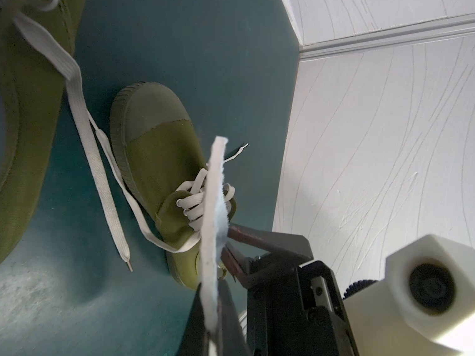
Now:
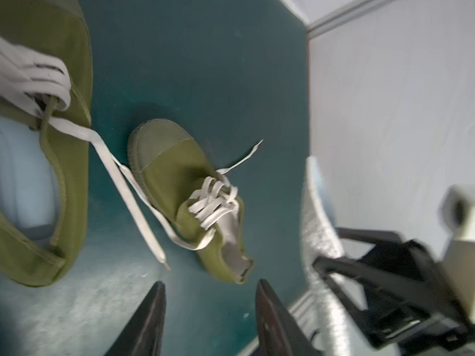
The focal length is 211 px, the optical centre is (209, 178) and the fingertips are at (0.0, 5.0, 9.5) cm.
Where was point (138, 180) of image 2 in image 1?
[117, 153]
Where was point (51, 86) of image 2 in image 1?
out of view
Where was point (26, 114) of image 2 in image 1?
out of view
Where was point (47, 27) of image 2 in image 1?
out of view
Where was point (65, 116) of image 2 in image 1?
[42, 23]
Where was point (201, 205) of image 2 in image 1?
[193, 201]
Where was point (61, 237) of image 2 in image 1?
out of view
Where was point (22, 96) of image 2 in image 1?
out of view
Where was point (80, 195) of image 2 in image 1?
[38, 153]
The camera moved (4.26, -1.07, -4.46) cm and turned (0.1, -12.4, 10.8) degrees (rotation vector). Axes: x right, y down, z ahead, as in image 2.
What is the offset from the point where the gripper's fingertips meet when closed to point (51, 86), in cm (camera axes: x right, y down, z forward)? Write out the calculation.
Match in image 1: out of view, so can't triangulate
Depth by eye ≈ 14.0 cm
Right of the camera ≈ -10.5 cm
Down from the camera ≈ -5.7 cm
From the fingertips = (right, down, depth) - fingertips = (-10.5, -5.7, 14.0) - (0.0, 5.0, 9.5) = (-10.5, -10.7, 4.5) cm
Between the fingers? no
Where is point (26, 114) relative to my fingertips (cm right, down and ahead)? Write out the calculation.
Match in image 1: out of view, so can't triangulate
Depth by eye ≈ 13.8 cm
Right of the camera ≈ -12.1 cm
Down from the camera ≈ -4.0 cm
From the fingertips = (right, down, depth) - fingertips = (-12.1, -4.0, 13.8) - (0.0, 5.0, 9.5) = (-12.1, -9.0, 4.3) cm
Between the fingers? no
